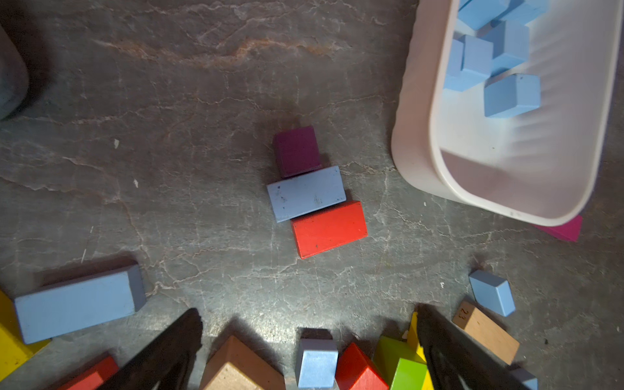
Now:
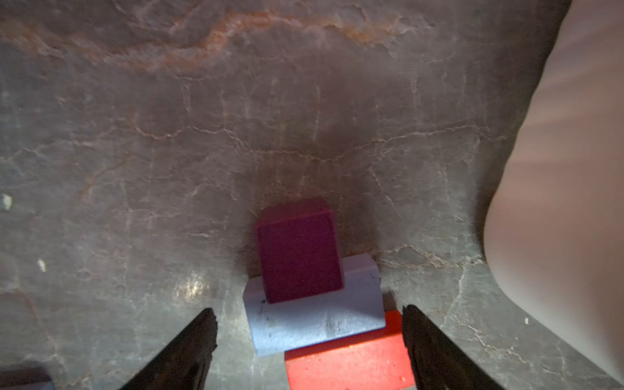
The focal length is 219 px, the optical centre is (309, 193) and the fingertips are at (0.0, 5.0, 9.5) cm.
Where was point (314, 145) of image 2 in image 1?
[297, 107]
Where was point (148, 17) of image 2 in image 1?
[204, 40]
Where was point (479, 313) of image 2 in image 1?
[398, 200]
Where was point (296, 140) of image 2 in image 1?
[288, 104]
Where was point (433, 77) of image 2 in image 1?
[354, 71]
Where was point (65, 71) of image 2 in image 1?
[156, 67]
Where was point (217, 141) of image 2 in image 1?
[244, 105]
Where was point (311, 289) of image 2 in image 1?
[307, 167]
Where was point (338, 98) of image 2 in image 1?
[308, 82]
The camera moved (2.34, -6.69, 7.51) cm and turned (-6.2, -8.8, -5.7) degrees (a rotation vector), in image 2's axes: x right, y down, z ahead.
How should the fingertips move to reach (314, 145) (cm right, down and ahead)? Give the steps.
Match in image 1: (297, 107)
Lens distortion: small, but non-square pixels can throw off triangulation
Depth ≈ 10.2 cm
Right of the camera = (x - centre x) * depth / focal length = (314 - 309) * 10.2 / 219 = 0.2 cm
Down from the camera = (y - centre y) * depth / focal length = (145 - 193) * 10.2 / 219 = -2.2 cm
Offset = (right, down, depth) - fingertips = (0.2, -2.2, 10.2) - (0.0, 5.0, 9.5) = (0.2, -7.2, 0.7) cm
Between the fingers? no
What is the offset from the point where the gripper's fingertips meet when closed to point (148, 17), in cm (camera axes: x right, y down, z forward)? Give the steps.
Match in image 1: (204, 40)
Lens distortion: small
Without the rotation = (204, 40) rotated by (6.2, 8.8, 5.7) degrees = (253, 3)
Parallax in x = 253 - 148 = 105 px
Pixels from centre = 253 - 309 = -56 px
Depth = (focal length * move right - pixels from centre * move ahead) / parallax = (219 * 2.34 - (-56) * 7.51) / 105 = (512.46 - (-420.56)) / 105 = 933.02 / 105 = 8.9 cm
Right of the camera ≈ -6.6 cm
Down from the camera ≈ -6.7 cm
Offset = (right, down, depth) - fingertips = (-6.6, -6.7, 8.9) - (0.0, 5.0, 9.5) = (-6.6, -11.7, -0.6) cm
Between the fingers? no
